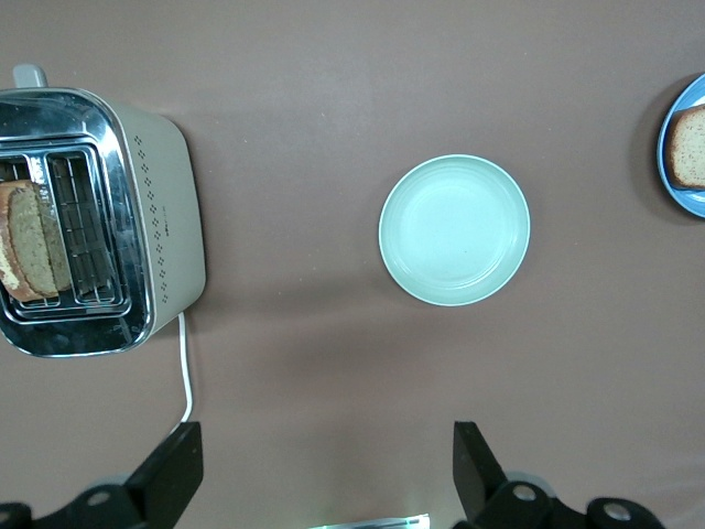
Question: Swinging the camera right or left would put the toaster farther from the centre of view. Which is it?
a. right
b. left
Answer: a

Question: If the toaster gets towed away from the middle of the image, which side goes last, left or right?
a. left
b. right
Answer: b

